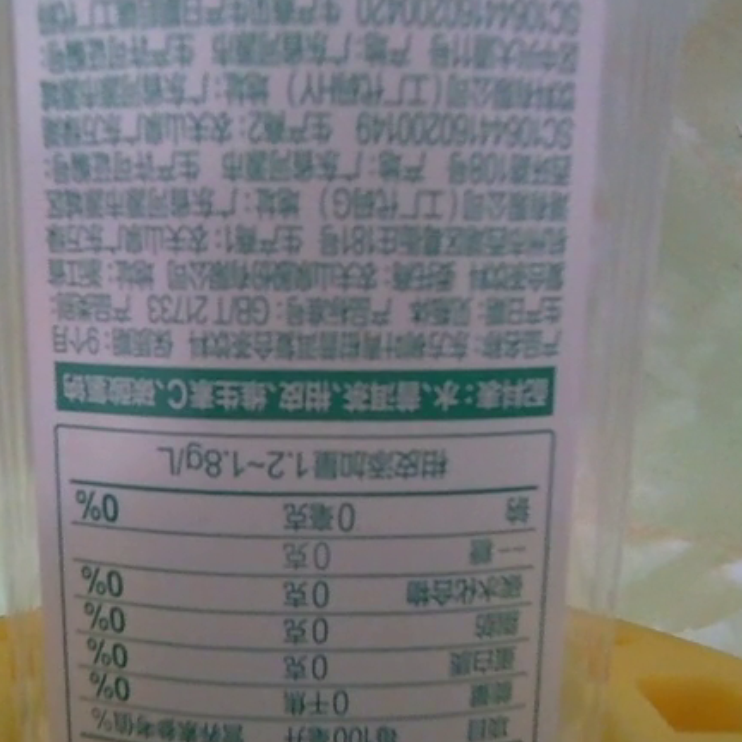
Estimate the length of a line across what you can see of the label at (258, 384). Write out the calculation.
Actual span ~ 4.7 cm
Edges: (30, 384), (577, 384)
Span in pixels = 577 - 30 = 547 px
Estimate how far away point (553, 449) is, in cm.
5.7
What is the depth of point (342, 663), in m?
0.057
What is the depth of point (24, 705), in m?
0.068
